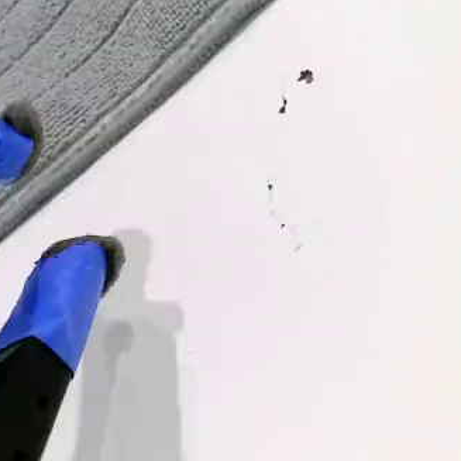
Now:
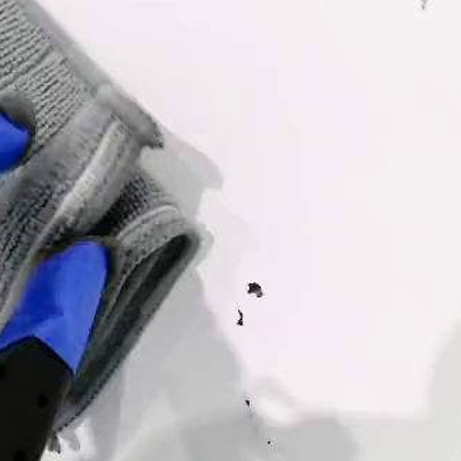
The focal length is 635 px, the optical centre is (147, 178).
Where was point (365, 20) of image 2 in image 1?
out of view
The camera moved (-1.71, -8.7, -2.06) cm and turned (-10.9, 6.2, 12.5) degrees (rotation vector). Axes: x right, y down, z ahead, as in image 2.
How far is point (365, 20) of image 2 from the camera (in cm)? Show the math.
Match in image 1: out of view, so can't triangulate
Depth ~ 14.7 cm
